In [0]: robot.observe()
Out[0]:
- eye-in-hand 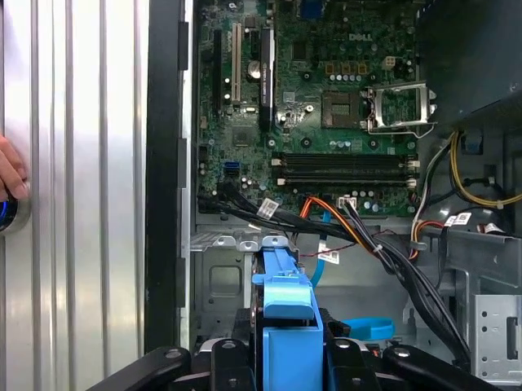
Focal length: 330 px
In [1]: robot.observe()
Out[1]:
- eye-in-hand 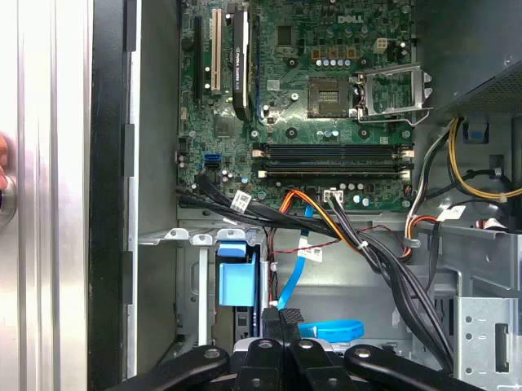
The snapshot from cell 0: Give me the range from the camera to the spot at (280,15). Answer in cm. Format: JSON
{"answer_cm": 36.3}
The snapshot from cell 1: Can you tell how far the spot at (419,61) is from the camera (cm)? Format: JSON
{"answer_cm": 32.9}
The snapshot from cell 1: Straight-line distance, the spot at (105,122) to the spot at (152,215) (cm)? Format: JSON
{"answer_cm": 10.0}
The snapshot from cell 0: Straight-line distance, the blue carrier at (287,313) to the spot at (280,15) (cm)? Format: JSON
{"answer_cm": 35.1}
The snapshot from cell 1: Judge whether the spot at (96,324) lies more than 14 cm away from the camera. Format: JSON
{"answer": true}
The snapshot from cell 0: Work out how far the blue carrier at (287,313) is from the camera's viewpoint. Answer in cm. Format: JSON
{"answer_cm": 11.4}
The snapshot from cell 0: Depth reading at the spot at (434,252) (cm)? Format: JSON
{"answer_cm": 32.2}
